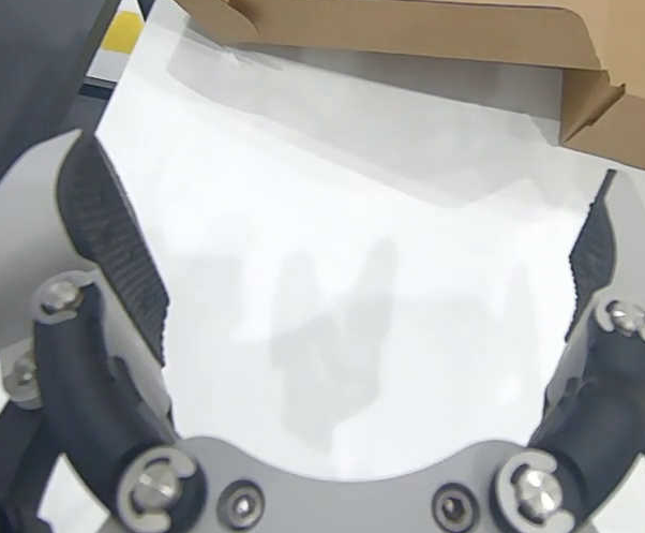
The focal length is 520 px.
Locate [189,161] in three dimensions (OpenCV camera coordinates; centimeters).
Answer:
(-7.4, -5.7, 28.1)

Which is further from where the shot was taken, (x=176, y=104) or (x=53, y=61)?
(x=53, y=61)

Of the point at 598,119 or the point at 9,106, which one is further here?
the point at 9,106

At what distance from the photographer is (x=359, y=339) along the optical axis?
0.267 meters

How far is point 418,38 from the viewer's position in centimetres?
23.7

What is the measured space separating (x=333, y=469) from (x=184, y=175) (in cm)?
16.3

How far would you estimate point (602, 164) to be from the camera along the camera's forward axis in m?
0.294

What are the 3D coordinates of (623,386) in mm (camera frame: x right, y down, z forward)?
(43, 17, 78)

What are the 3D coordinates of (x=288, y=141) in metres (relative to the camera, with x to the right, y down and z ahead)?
(-0.019, -0.071, 0.287)

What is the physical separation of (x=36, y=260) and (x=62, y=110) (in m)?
0.436

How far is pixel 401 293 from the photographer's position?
273 millimetres

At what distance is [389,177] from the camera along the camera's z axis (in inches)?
11.27

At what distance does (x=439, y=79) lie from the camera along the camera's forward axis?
0.982ft

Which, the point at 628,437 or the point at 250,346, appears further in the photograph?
the point at 250,346

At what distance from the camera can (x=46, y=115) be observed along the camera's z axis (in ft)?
1.470

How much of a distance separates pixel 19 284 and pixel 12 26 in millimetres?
508

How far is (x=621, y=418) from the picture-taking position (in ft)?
0.245

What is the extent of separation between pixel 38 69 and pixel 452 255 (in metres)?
0.423

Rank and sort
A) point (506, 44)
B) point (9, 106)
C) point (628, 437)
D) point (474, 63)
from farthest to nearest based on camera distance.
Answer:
point (9, 106), point (474, 63), point (506, 44), point (628, 437)

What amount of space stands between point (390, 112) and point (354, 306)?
4.52 inches

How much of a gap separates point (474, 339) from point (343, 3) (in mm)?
178

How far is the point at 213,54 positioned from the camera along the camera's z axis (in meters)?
0.296

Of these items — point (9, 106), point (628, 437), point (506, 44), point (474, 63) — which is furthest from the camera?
point (9, 106)
